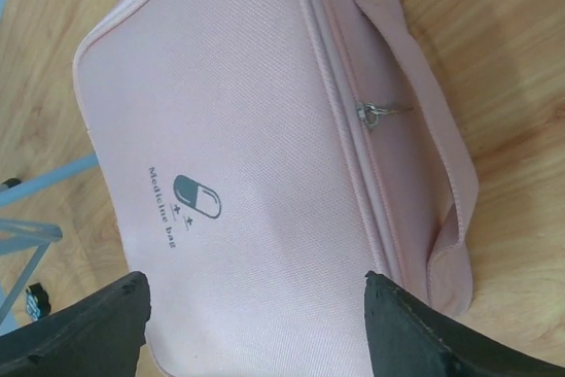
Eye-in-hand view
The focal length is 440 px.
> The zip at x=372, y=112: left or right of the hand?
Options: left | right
right
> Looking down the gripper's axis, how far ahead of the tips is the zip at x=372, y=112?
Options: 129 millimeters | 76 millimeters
76 millimeters
